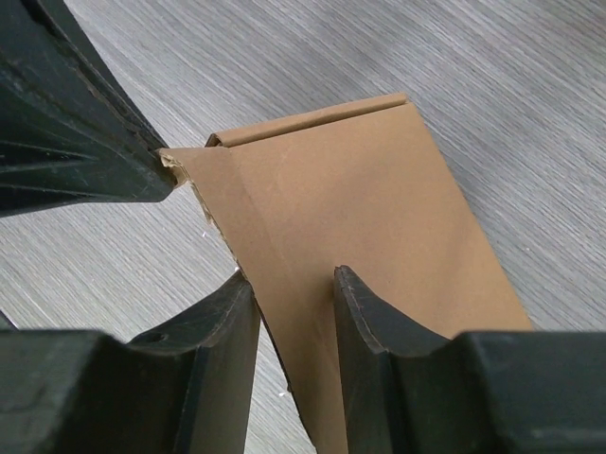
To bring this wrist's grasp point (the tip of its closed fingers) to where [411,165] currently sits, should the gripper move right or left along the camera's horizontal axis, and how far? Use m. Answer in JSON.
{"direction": "right", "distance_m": 0.059}

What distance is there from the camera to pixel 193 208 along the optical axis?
10.64 inches

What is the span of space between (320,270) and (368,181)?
2.15 inches

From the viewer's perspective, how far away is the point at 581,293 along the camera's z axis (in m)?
0.22

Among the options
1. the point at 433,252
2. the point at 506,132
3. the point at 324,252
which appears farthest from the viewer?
the point at 506,132

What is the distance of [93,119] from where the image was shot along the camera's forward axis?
0.09m

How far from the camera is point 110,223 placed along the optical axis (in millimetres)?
284

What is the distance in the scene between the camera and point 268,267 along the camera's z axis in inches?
5.26

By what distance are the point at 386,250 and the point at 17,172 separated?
136 millimetres

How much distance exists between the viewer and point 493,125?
8.97 inches

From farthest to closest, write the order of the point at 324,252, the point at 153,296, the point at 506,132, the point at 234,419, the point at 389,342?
the point at 153,296
the point at 506,132
the point at 324,252
the point at 234,419
the point at 389,342

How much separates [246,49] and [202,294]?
17.7cm

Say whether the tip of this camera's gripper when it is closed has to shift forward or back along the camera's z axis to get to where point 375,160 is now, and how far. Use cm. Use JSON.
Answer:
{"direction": "forward", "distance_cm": 3.4}

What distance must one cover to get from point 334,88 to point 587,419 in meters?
0.24

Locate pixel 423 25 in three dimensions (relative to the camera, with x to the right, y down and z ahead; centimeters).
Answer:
(7.6, -12.8, 23.3)

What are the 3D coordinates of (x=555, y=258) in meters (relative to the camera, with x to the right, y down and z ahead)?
(0.153, 0.020, 0.224)

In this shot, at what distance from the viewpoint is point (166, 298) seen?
0.28 metres

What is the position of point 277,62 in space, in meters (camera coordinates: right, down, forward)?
(-0.018, -0.112, 0.253)

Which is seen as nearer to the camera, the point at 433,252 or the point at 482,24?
the point at 433,252

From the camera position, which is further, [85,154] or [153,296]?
[153,296]

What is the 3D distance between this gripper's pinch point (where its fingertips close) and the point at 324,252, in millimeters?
13

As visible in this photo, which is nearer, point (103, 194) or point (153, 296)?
point (103, 194)

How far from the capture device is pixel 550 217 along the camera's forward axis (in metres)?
0.22

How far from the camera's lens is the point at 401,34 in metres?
0.24

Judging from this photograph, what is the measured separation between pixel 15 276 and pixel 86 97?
0.970 ft

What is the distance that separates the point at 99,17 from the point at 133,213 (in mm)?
151

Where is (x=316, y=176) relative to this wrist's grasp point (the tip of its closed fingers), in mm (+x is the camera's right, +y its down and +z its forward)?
(8, -40, 12)
